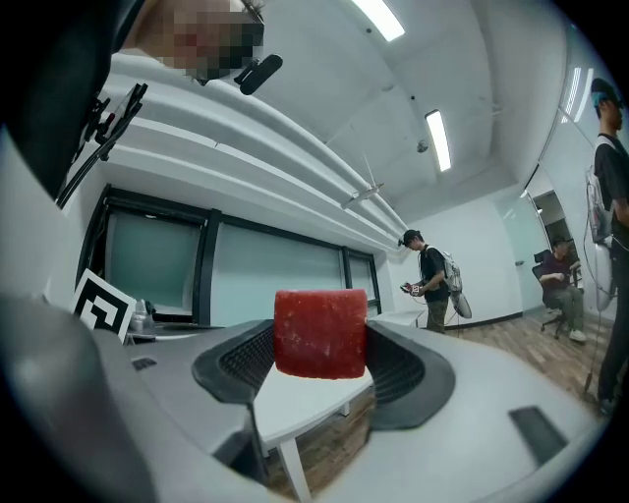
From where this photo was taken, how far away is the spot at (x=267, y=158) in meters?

0.86 meters.

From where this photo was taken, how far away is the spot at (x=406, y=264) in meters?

3.17 meters.

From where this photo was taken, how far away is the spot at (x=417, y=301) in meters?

2.82 meters.

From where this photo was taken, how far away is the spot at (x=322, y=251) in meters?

1.91 meters.

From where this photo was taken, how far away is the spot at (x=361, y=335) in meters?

0.08 meters.

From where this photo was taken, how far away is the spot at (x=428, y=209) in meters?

2.89 meters.

